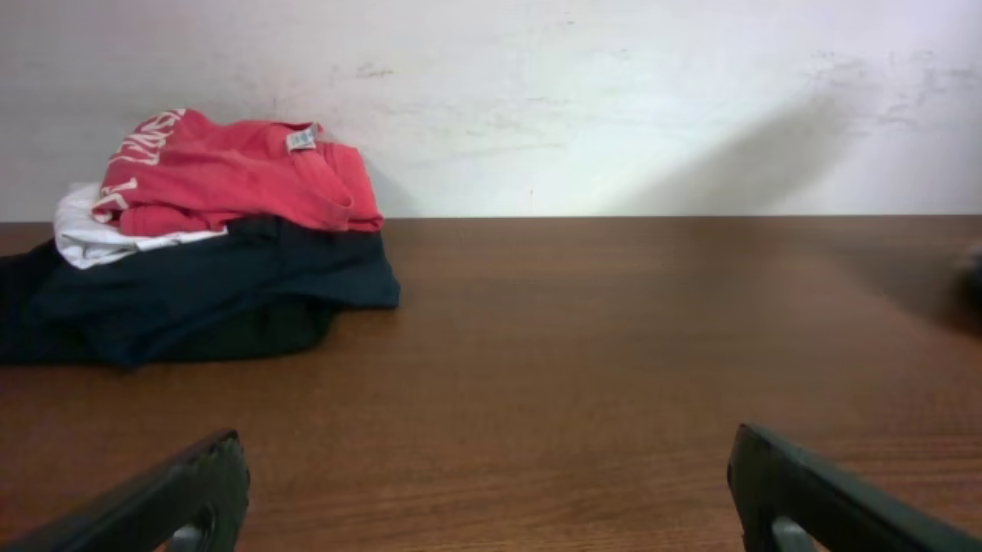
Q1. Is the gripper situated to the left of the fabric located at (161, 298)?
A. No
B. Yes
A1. A. No

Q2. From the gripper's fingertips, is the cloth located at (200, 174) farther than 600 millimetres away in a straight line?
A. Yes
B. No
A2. B. No

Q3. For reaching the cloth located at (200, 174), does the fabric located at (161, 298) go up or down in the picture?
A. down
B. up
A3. B. up

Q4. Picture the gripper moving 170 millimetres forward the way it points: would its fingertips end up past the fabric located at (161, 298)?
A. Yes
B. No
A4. B. No

